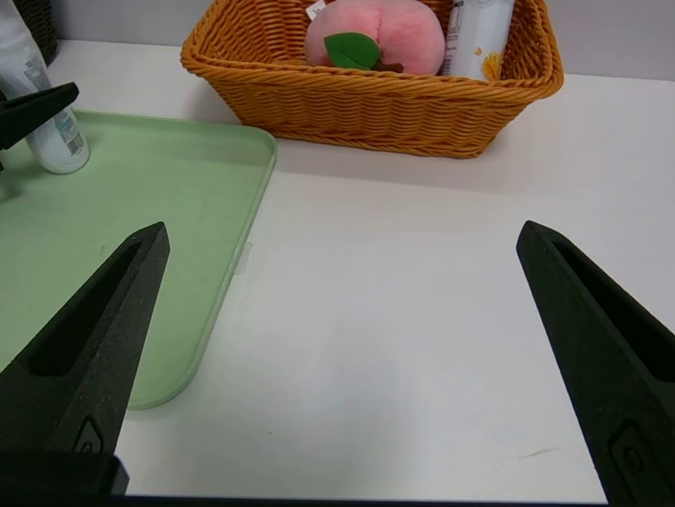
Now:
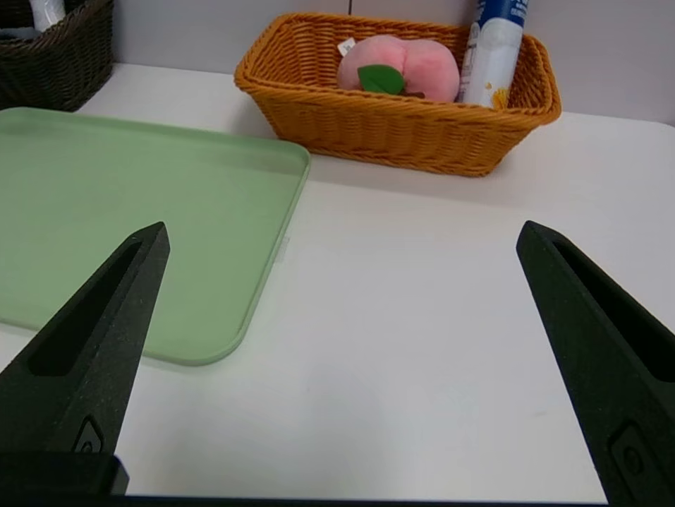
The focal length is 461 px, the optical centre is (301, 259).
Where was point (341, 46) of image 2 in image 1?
[309, 9]
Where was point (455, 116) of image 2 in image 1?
[438, 92]
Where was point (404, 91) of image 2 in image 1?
[380, 62]
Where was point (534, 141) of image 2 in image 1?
[533, 113]
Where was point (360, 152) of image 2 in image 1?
[333, 135]
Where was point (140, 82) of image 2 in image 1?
[89, 62]
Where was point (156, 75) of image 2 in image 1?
[108, 52]
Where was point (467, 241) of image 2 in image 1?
[457, 237]
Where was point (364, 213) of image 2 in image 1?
[338, 208]
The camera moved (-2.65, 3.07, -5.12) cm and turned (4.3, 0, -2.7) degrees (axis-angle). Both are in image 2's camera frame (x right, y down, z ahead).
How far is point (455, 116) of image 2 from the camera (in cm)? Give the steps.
In image 1: (438, 92)
Lens distortion: small
Without the rotation = (438, 92) rotated by (-4.3, 0, 2.7) degrees = (442, 137)
Parallax in y = 137 - 116 = 21 px
Pixels from centre = 137 - 259 = -122 px
Depth = (focal length * move down - pixels from centre * move ahead) / parallax = (461 * 3.07 - (-122) * (-5.12)) / 21 = (1415.27 - 624.64) / 21 = 790.63 / 21 = 37.6 cm
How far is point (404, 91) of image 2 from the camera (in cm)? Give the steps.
In image 1: (380, 62)
Lens distortion: small
Without the rotation = (380, 62) rotated by (-4.3, 0, 2.7) degrees = (386, 105)
Parallax in x = 386 - 404 = -18 px
Pixels from centre = 386 - 301 = 85 px
Depth = (focal length * move right - pixels from centre * move ahead) / parallax = (461 * (-2.65) - 85 * (-5.12)) / (-18) = (-1221.65 - (-435.2)) / (-18) = -786.45 / (-18) = 43.7 cm
